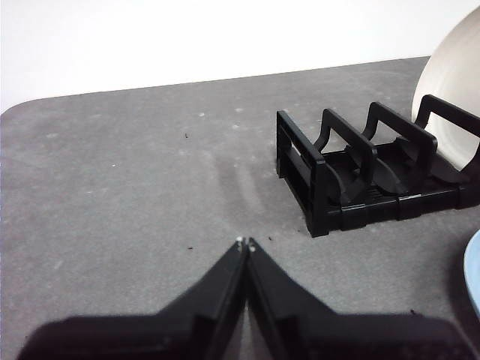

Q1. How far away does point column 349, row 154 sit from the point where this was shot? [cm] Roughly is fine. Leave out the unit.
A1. 39

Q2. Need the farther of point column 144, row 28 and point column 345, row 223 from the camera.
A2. point column 144, row 28

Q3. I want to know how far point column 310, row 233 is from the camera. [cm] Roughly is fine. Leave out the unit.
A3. 31

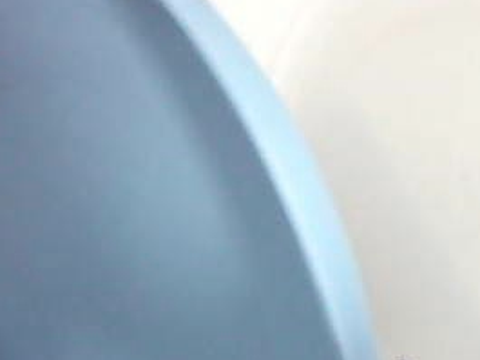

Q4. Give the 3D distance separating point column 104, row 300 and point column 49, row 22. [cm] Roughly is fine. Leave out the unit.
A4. 6

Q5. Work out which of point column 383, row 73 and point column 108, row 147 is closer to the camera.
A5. point column 108, row 147

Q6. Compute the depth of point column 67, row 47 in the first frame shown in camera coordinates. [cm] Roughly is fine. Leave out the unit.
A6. 68

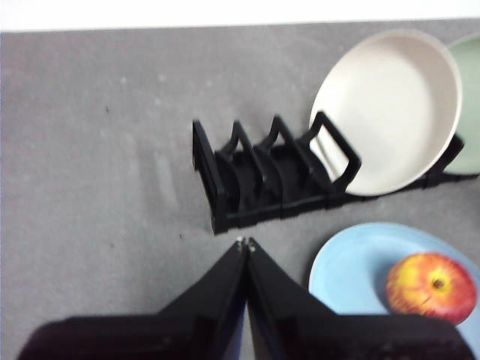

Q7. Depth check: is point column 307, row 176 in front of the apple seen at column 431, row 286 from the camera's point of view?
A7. no

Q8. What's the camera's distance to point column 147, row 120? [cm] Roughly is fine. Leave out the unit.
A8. 52

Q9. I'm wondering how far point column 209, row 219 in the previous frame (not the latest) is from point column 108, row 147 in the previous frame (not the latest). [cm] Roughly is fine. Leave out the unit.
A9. 3

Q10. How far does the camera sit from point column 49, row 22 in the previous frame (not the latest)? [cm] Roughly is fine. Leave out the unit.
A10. 18

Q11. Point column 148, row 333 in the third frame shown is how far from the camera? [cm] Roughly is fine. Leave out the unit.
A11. 5

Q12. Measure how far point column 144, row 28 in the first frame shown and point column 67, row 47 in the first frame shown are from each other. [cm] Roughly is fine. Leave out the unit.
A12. 16

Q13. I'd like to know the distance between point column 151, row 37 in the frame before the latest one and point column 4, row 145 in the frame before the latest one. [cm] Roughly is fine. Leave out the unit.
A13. 6

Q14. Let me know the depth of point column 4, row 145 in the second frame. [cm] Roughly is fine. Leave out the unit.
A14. 20

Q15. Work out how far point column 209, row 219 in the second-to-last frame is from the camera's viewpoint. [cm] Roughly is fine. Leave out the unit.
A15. 16

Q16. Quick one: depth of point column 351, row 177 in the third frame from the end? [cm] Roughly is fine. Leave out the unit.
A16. 37

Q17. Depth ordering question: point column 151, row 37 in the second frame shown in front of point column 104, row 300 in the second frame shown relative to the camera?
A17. yes

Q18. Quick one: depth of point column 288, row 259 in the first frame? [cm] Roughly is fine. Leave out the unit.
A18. 28

